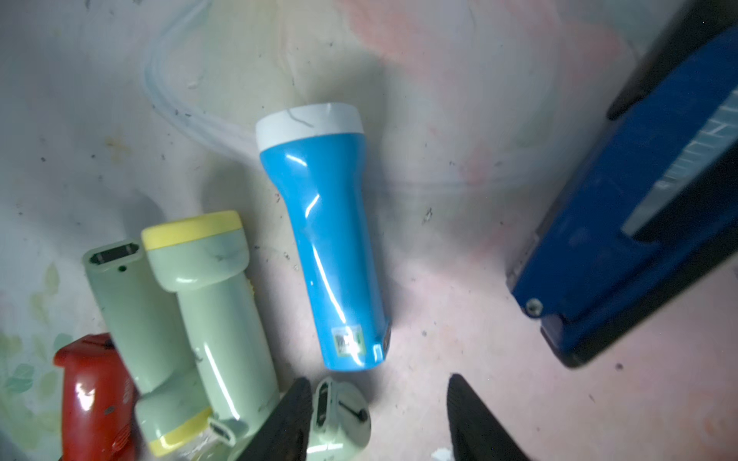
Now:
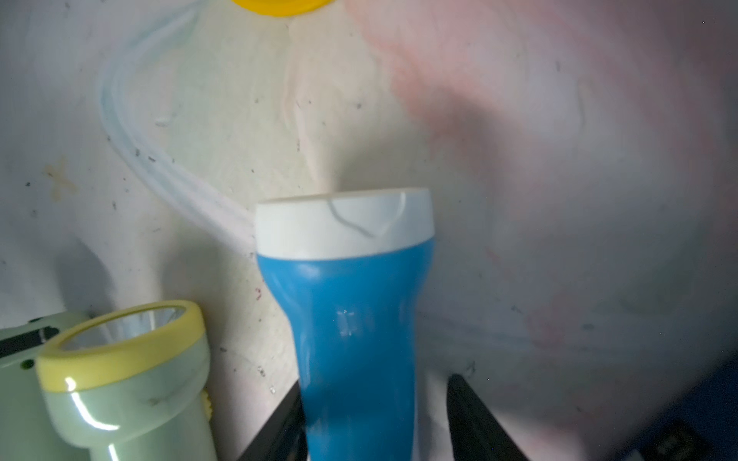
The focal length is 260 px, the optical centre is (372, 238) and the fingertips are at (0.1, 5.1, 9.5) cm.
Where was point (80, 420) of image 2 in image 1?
[173, 268]
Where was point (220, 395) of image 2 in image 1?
[258, 282]
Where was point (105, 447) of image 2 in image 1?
[189, 291]
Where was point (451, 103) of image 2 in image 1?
[391, 30]
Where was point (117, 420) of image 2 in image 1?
[197, 269]
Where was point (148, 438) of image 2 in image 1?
[219, 288]
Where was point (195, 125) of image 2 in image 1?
[218, 82]
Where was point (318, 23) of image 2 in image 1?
out of view
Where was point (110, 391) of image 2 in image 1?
[191, 246]
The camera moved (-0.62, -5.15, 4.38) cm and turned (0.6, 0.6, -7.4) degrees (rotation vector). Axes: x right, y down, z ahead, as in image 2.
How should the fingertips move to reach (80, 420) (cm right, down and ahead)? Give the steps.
Same point in image 1: (173, 268)
Lens distortion: small
Without the rotation = (173, 268) rotated by (-0.6, -0.6, 7.4) degrees = (166, 245)
Disparity in y = 245 − 420 = -175 px
Pixels from centre = 245 − 238 = 7 px
Depth = (focal length × move down − pixels from centre × move ahead) / disparity = (260 × (-5.15) − 7 × 4.38) / (-175) = (-1339 − 30.66) / (-175) = -1369.66 / (-175) = 7.8 cm
Right of the camera ≈ -8.9 cm
Down from the camera ≈ 5.1 cm
From the fingertips = (right, down, depth) − fingertips = (-8.9, 5.1, 7.8) − (0.1, 5.1, 9.5) = (-9.0, 0.0, -1.7) cm
Between the fingers? no
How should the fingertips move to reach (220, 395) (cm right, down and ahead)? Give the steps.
Same point in image 1: (258, 282)
Lens distortion: small
Without the rotation = (258, 282) rotated by (-0.6, -0.6, 7.4) degrees = (250, 270)
Disparity in y = 270 − 395 = -125 px
Pixels from centre = 270 − 238 = 32 px
Depth = (focal length × move down − pixels from centre × move ahead) / disparity = (260 × (-5.15) − 32 × 4.38) / (-125) = (-1339 − 140.16) / (-125) = -1479.16 / (-125) = 11.8 cm
Right of the camera ≈ -7.0 cm
Down from the camera ≈ 6.7 cm
From the fingertips = (right, down, depth) − fingertips = (-7.0, 6.7, 11.8) − (0.1, 5.1, 9.5) = (-7.1, 1.6, 2.3) cm
Between the fingers? no
